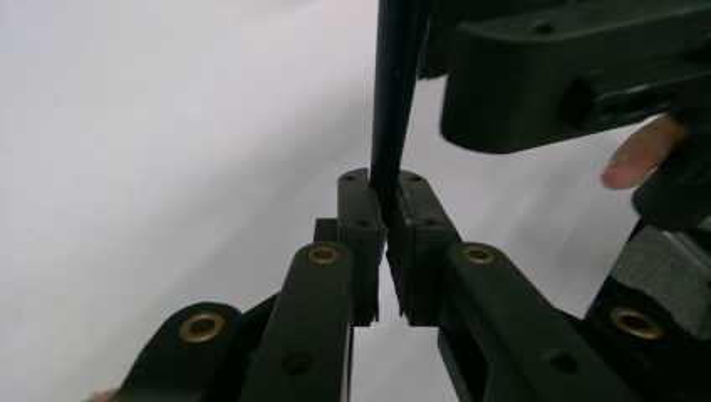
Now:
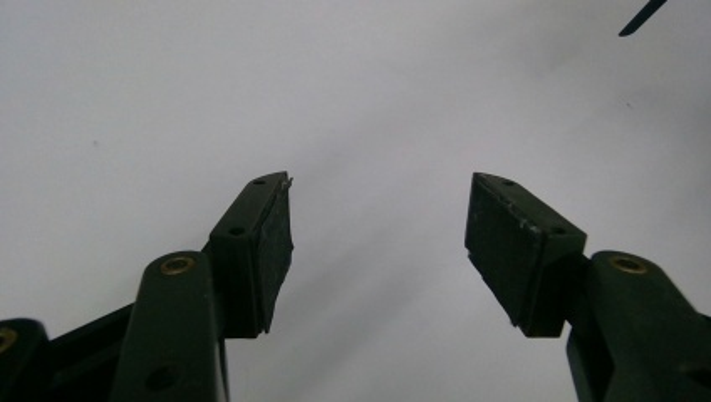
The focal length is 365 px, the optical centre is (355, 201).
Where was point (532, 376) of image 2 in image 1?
out of view
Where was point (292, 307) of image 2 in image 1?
out of view
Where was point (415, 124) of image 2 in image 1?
[196, 187]
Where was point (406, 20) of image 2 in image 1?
[194, 54]
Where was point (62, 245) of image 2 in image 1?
out of view
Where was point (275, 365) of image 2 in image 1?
out of view
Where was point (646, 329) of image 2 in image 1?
on the gripper
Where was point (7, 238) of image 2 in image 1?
out of view
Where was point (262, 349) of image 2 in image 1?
out of view
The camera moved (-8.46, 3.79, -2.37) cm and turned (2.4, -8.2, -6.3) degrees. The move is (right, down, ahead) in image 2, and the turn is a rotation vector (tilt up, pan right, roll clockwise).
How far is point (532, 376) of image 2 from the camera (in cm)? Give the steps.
Match in image 1: out of view, so can't triangulate
Estimated depth ≈ 16.6 cm
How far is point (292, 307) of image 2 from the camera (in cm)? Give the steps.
Match in image 1: out of view, so can't triangulate
Estimated depth ≈ 16.4 cm
